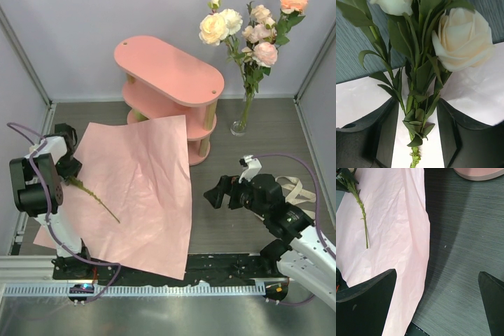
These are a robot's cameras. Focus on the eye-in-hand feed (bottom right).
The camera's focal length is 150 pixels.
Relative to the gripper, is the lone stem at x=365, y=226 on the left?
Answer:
yes
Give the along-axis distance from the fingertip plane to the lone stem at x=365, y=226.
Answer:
~11 inches
